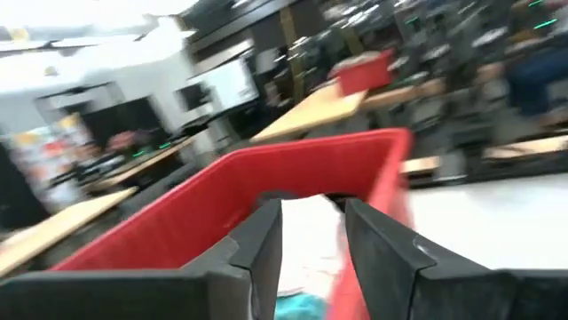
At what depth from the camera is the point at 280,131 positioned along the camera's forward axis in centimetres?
186.6

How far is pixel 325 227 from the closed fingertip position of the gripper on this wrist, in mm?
349

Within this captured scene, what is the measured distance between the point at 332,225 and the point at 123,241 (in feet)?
1.184

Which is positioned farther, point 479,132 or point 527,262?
point 479,132

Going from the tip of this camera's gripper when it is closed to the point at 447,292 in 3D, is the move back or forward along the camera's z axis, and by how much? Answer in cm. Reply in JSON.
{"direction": "back", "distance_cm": 6.1}

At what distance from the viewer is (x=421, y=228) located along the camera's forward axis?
590 mm

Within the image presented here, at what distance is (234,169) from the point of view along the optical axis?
28.91 inches

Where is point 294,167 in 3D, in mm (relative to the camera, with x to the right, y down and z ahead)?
(18, 11, 681)

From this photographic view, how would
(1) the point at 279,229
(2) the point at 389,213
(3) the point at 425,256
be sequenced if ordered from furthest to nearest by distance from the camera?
(2) the point at 389,213, (1) the point at 279,229, (3) the point at 425,256

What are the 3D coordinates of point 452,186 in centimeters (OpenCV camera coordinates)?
(40.1, 5.6, 69.1)

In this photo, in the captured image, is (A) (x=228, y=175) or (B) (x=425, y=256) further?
(A) (x=228, y=175)

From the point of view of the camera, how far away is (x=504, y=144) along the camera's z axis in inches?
24.50

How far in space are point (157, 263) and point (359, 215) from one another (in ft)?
1.811

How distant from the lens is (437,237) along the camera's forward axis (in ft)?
1.801

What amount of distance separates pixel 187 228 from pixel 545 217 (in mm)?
670

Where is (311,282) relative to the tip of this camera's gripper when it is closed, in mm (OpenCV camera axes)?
(23, 140, 272)

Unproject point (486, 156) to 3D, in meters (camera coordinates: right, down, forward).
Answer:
(0.458, -0.014, 0.651)

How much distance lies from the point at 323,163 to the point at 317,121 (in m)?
1.135

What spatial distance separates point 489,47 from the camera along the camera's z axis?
49.9 centimetres

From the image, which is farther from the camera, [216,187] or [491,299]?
[216,187]

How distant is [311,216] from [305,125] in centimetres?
132.8

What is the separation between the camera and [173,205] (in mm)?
582

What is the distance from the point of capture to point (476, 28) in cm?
50.0

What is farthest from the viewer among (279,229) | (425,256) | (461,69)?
(461,69)

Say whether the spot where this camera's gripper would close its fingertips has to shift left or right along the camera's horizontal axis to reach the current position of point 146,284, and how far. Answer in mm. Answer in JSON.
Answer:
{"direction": "left", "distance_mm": 27}

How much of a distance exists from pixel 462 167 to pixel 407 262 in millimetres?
761

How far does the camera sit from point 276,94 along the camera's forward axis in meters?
4.074
